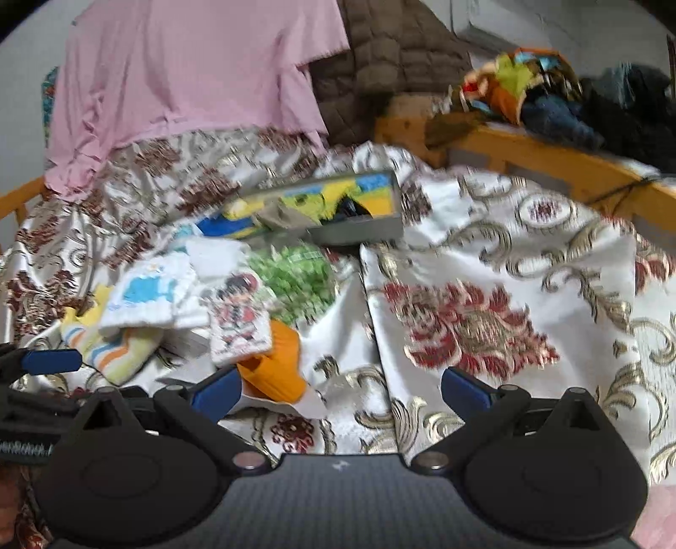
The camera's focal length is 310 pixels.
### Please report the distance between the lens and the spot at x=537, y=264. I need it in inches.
around 12.5 in

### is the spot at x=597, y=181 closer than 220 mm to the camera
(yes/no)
no

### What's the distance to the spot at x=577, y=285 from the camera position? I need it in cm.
around 24.3 cm

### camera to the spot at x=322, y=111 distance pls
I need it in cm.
around 87.7 cm

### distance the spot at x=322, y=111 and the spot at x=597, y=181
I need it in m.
around 0.817 m

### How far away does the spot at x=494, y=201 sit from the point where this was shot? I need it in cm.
around 38.0 cm

